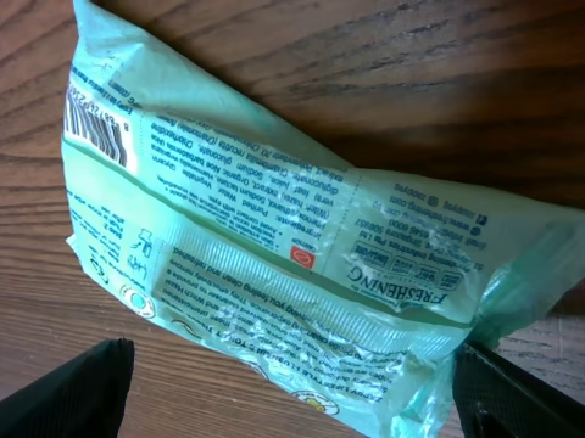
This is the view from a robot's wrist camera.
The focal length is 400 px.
the point at (533, 121) z-depth (m) ... 0.077
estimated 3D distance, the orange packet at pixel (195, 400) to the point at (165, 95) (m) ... Not in view
packet pixel ... (294, 268)
estimated depth of the point at (330, 299) (m) ... 0.085
